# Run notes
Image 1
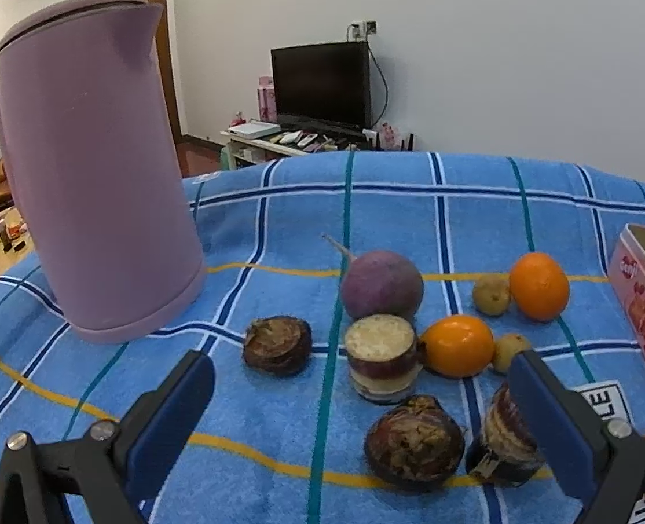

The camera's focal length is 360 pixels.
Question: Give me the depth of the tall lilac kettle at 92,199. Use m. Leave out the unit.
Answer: 0.185

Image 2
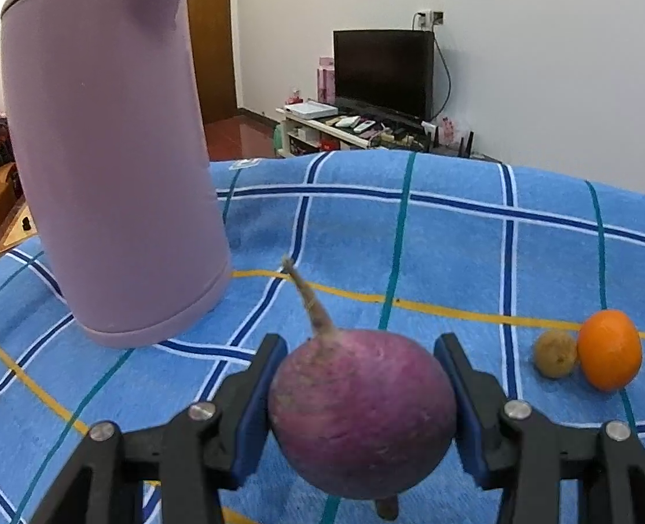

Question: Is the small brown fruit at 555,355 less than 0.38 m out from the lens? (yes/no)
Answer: Yes.

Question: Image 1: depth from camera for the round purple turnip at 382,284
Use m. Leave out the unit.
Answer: 0.195

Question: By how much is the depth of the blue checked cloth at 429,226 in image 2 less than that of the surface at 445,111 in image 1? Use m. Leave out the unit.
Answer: 1.170

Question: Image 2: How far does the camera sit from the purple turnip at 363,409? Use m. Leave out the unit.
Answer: 0.071

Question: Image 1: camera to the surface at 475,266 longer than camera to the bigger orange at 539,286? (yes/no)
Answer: Yes.

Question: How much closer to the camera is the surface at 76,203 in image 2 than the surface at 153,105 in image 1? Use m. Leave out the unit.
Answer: 0.049

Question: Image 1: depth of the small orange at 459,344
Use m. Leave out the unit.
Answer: 0.175

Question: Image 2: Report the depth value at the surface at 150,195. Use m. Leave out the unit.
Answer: 0.178

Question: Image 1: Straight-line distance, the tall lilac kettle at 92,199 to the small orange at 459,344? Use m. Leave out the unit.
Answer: 0.232

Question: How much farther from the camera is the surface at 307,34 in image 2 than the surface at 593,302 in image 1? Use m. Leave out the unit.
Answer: 2.134

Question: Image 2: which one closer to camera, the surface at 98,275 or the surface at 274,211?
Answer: surface at 98,275

